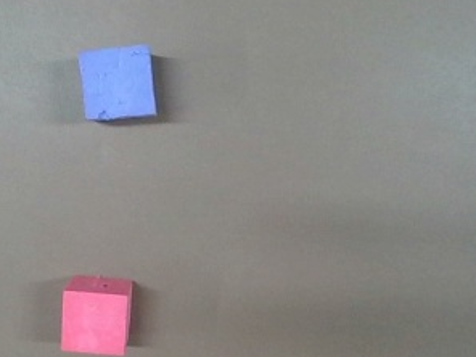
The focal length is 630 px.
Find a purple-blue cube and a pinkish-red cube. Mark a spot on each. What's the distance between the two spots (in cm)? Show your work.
Purple-blue cube: at (118, 71), depth ≈ 54.1 cm
Pinkish-red cube: at (95, 303), depth ≈ 57.6 cm
Gap in the image plane ≈ 20.5 cm
Depth gap = 57.6 − 54.1 = 3.5 cm
Total distance = √(gap in the image plane² + depth gap²) = √(20.5² + 3.5²) = 20.8 cm
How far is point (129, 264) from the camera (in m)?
0.629
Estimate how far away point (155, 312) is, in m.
0.638
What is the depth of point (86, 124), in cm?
60.5
